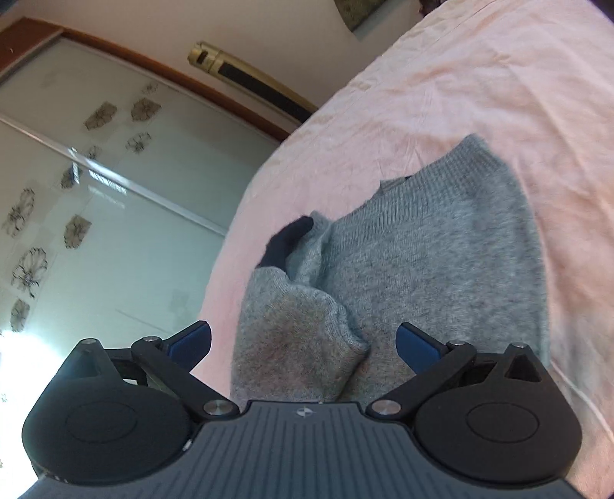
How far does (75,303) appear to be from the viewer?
2.351 feet

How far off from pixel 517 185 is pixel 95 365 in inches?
8.48

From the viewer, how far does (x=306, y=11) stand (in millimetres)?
914

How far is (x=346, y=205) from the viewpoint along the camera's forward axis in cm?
32.6

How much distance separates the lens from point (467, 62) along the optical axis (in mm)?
221

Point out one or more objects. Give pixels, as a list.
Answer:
- glass door (96,211)

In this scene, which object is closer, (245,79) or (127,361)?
(127,361)

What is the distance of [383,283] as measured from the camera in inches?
7.89

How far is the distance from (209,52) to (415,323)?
1340mm

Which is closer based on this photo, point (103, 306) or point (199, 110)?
point (103, 306)

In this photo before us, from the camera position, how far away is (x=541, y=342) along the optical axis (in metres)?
0.094

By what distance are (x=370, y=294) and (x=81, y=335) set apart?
94.6 centimetres

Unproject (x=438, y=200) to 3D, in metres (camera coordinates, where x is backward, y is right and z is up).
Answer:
(-0.189, 0.097, 0.041)

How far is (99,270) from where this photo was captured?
80.3cm

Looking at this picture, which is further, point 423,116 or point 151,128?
point 151,128

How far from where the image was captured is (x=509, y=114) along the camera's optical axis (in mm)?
159

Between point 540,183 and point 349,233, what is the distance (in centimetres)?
17.7

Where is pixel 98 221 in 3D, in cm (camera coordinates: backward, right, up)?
(-84.5, -74.9, 13.1)
